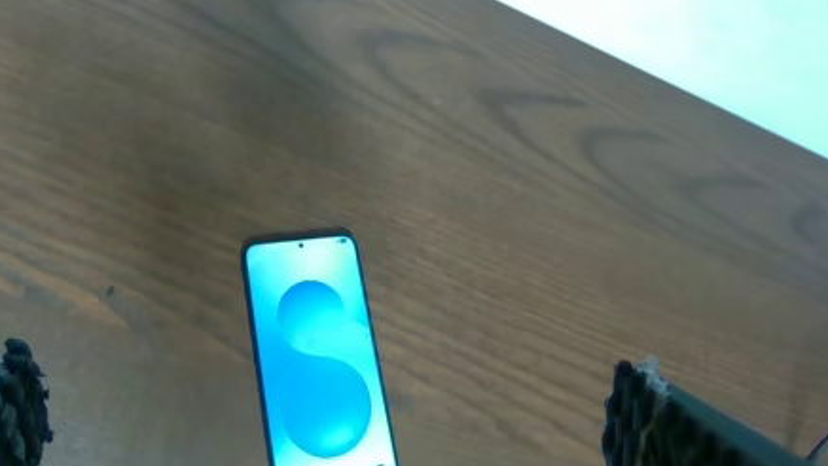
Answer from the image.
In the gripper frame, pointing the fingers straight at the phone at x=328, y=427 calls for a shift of 1 millimetre to the left and 209 millimetres down.
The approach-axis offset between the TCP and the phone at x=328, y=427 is 188 millimetres.
